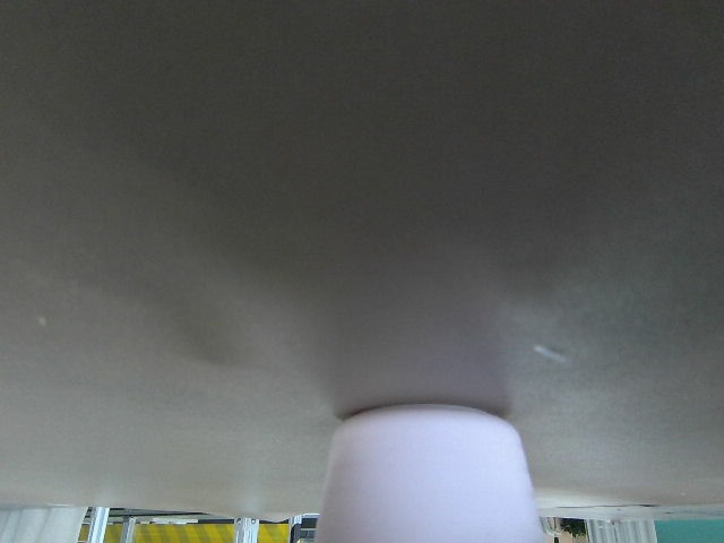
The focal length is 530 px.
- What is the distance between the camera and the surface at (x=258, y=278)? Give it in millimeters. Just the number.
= 78
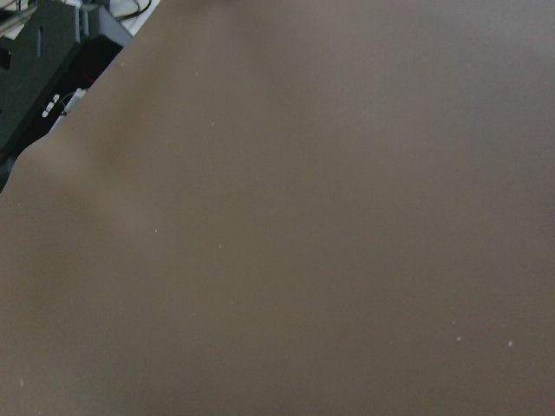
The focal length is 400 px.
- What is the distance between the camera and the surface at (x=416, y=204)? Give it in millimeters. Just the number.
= 292
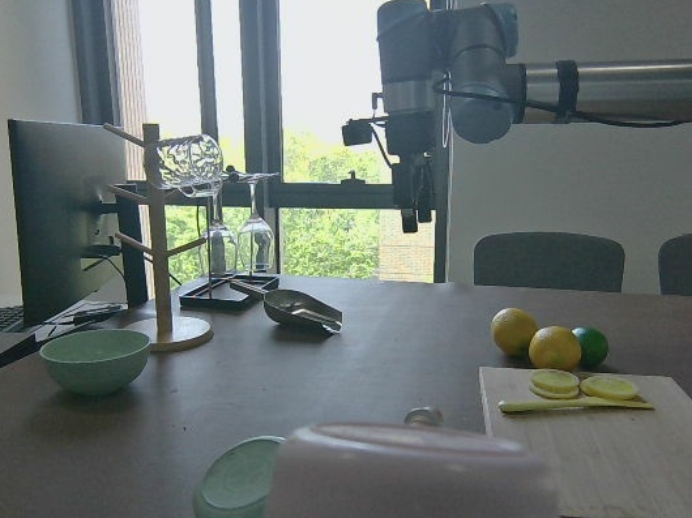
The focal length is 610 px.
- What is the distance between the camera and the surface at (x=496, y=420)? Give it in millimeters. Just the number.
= 665
